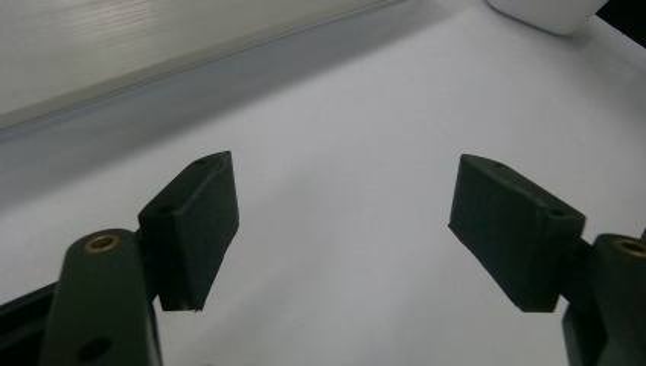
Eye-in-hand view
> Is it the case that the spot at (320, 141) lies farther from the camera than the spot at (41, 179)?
yes
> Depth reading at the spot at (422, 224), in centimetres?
21.5 cm
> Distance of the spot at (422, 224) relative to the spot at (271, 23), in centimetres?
18.7 cm
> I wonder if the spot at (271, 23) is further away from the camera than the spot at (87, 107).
yes
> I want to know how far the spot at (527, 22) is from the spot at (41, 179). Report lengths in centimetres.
47.9 cm
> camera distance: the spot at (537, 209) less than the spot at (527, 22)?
yes
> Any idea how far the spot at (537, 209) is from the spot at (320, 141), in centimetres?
16.4 cm
